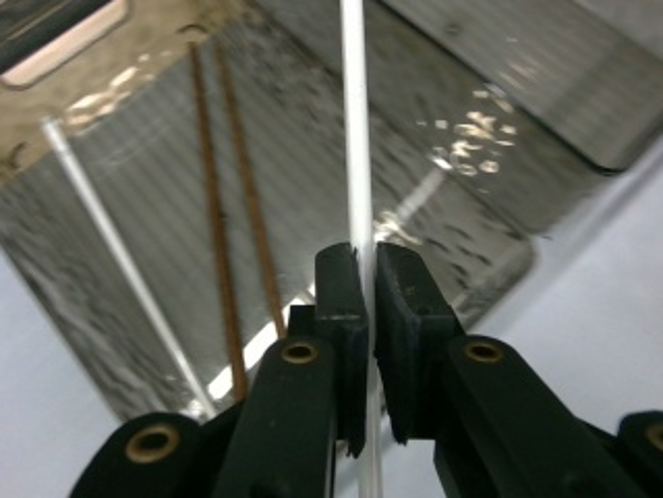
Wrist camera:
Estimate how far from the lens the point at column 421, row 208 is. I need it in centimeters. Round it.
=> It's about 25 cm away.
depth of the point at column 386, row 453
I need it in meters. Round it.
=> I'd estimate 0.22 m.
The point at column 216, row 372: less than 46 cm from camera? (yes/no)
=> yes
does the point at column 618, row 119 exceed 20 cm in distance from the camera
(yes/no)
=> yes
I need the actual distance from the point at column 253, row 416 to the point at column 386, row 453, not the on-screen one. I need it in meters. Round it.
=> The distance is about 0.18 m.
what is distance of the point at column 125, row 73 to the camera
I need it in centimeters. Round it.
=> 29 cm.
